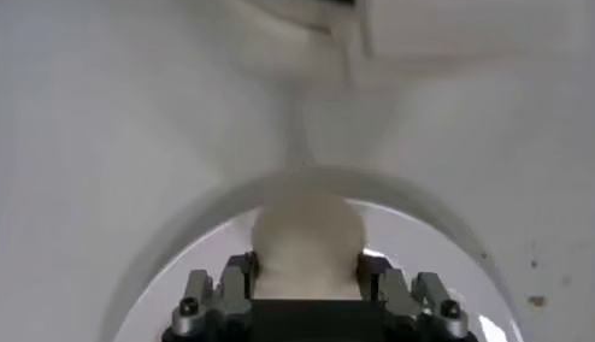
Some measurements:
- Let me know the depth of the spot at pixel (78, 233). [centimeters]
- The depth is 28.4 cm.
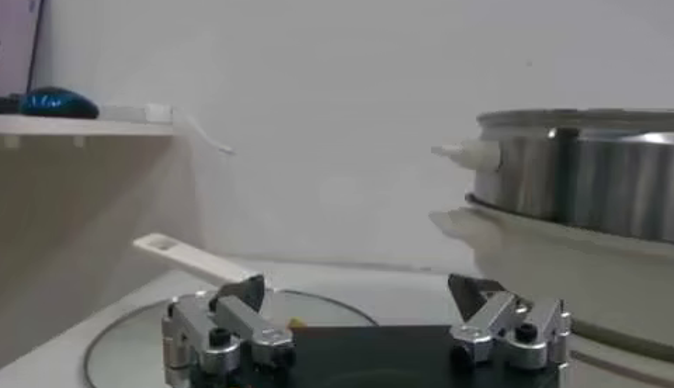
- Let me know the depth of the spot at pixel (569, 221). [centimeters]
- The depth is 29.6 cm.
